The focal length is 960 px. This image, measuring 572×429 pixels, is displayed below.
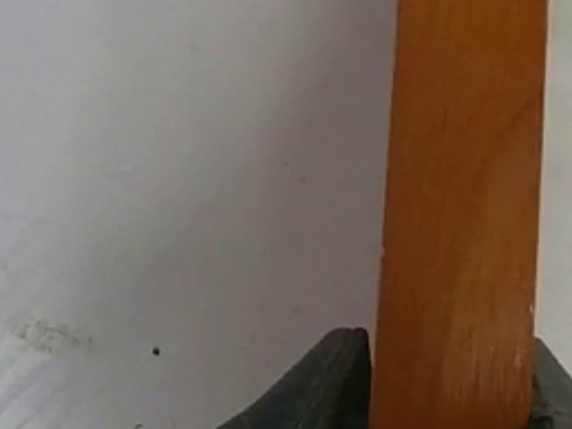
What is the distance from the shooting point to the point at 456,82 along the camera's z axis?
110 mm

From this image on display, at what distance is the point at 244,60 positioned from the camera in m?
0.225

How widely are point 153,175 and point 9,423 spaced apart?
0.059 metres

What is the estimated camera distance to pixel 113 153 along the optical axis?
21.8 cm

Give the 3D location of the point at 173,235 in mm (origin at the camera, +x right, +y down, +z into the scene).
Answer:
(-23, 5, 218)

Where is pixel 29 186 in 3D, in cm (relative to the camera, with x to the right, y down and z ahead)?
(-5.2, -0.6, 21.5)

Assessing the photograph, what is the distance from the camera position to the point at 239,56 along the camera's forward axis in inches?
8.86

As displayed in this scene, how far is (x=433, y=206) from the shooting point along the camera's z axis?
0.110 metres

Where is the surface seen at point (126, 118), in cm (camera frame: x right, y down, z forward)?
(-3.3, -2.1, 22.0)

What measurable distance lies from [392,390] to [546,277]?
0.129 meters

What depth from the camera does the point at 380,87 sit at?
8.99 inches

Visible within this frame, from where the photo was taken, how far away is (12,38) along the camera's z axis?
219mm

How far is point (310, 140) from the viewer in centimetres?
22.4

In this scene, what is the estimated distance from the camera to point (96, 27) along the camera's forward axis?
8.72 inches
